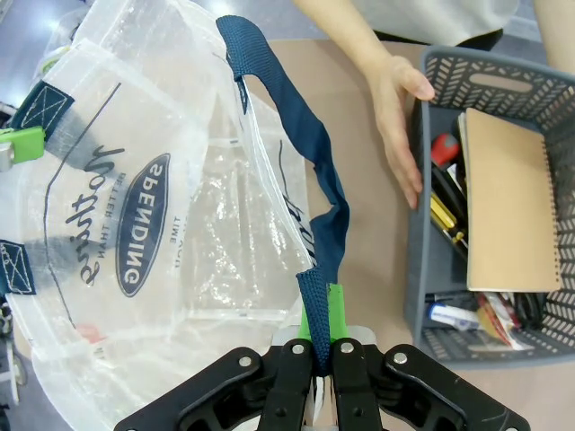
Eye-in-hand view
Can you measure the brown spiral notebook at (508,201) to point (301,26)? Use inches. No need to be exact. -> Approximately 41 in.
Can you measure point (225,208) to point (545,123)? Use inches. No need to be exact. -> Approximately 17 in.
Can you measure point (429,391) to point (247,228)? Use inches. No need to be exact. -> Approximately 13 in.
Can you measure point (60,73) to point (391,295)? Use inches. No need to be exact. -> Approximately 16 in.
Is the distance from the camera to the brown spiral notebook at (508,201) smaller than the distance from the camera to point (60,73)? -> No.
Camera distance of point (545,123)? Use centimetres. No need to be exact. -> Approximately 32 cm.
